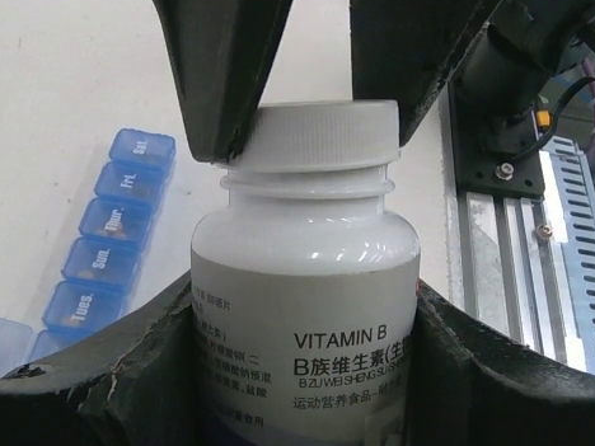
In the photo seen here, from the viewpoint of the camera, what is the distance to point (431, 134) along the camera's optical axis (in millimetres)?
403

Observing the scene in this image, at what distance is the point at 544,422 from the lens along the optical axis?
0.050 metres

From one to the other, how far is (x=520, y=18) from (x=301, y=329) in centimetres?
31.8

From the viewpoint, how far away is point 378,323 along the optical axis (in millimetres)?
94

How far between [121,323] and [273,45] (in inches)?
2.41

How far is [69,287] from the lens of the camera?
27.9cm

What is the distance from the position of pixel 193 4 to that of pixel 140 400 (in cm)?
6.4

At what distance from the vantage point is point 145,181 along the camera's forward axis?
0.320 m

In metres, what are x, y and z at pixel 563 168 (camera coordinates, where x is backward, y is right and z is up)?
(-0.404, 0.219, 0.045)

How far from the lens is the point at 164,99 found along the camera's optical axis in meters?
0.383

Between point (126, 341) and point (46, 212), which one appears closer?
point (126, 341)

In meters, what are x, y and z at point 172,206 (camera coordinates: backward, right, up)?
(-0.338, -0.085, 0.011)

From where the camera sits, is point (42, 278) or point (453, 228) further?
point (453, 228)

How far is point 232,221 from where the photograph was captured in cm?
9.8

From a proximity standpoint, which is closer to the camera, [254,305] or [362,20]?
[254,305]

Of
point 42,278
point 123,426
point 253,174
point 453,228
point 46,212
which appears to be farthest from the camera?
point 453,228

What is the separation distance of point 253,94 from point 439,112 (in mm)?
363

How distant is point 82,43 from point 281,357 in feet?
1.292

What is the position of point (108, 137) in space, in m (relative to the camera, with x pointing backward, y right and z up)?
(-0.359, -0.136, 0.061)

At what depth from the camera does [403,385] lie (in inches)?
4.11

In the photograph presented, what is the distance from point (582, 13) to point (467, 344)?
0.304 meters

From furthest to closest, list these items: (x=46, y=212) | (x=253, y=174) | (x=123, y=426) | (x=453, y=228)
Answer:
(x=453, y=228) > (x=46, y=212) > (x=253, y=174) > (x=123, y=426)

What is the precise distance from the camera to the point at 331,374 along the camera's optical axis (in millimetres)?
92
